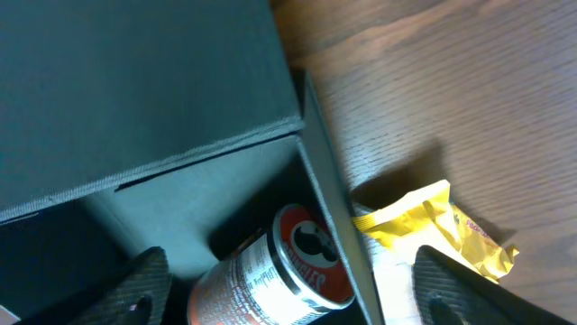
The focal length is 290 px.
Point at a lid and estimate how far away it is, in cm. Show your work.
Pixel: (307, 244)
Opposite edges: (283, 209), (342, 307)
Size in pixels = √((342 − 283)² + (307 − 209)²) = 114 px
True size ≈ 6.5 cm
Depth = focal length × true size ÷ size in pixels = 290 × 6.5 ÷ 114 = 16.5 cm
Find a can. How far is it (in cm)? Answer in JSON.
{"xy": [279, 284], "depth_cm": 16.1}
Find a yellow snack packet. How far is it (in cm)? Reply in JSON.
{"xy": [421, 220], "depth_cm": 18.3}
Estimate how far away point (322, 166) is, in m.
0.128
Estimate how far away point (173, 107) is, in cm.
9.5
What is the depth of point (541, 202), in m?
0.201
